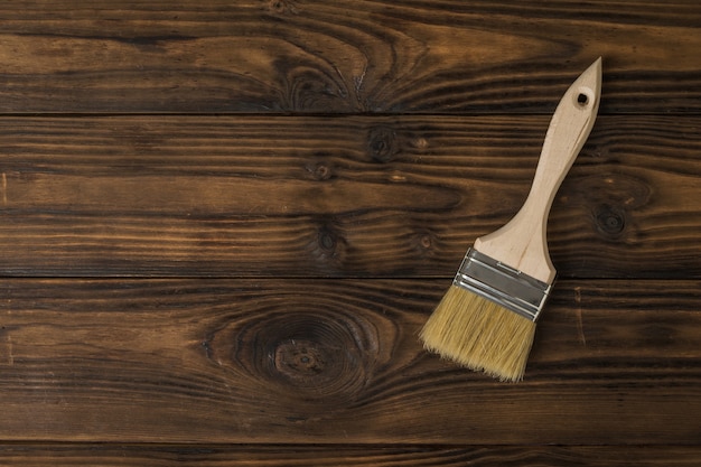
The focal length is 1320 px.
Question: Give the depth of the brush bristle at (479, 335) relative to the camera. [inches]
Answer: 31.1 in

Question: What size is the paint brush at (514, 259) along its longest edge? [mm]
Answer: 202 mm

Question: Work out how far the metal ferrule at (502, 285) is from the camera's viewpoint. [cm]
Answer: 78.8 cm

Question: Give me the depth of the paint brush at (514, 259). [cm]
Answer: 78.5 cm

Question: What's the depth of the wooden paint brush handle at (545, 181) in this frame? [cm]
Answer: 78.9 cm

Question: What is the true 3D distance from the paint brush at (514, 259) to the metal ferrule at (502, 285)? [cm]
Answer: 1.7 cm

